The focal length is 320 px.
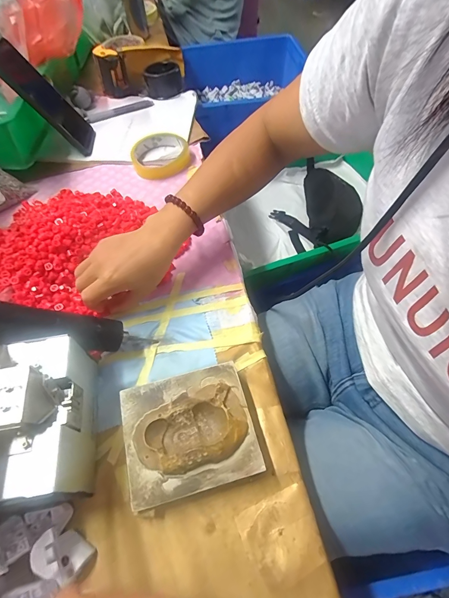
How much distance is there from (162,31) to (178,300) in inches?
34.95

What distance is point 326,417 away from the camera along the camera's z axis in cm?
39.9

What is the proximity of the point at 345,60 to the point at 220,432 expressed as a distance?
32.1cm

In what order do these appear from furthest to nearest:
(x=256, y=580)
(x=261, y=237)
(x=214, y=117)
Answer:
(x=214, y=117) → (x=261, y=237) → (x=256, y=580)

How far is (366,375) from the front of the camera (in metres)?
0.345

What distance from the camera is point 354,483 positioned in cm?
32.1

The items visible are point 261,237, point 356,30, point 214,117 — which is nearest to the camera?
point 356,30

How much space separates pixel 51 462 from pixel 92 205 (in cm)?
34.2

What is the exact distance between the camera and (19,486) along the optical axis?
223mm

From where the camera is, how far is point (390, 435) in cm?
34.8

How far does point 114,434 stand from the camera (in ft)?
1.017

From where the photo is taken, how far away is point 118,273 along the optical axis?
32.6cm

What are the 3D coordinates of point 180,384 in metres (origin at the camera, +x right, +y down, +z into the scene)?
(-0.043, 0.083, 0.311)

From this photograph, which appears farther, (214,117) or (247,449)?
(214,117)

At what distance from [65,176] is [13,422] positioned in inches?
17.48

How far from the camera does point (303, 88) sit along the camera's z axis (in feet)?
0.947

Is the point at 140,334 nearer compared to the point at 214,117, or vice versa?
the point at 140,334

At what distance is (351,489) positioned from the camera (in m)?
0.320

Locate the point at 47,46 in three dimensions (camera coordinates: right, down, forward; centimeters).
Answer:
(-30.6, -43.5, 55.2)

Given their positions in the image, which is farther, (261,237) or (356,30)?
(261,237)

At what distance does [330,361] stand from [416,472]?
0.142 metres

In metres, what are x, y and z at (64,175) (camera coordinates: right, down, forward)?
(-0.272, -0.210, 0.541)

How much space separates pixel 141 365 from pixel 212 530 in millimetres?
166
